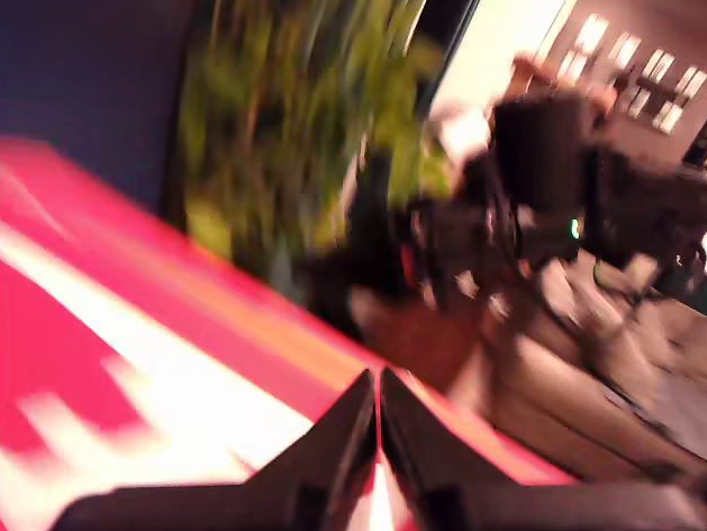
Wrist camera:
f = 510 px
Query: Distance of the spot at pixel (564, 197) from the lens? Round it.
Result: around 34 cm
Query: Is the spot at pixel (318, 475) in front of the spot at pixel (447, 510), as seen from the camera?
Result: no
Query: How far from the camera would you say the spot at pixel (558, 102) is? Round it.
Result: around 32 cm
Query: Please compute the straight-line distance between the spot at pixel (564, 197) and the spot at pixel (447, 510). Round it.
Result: around 31 cm
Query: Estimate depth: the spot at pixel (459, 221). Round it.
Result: around 34 cm
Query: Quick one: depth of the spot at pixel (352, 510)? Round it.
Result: around 9 cm
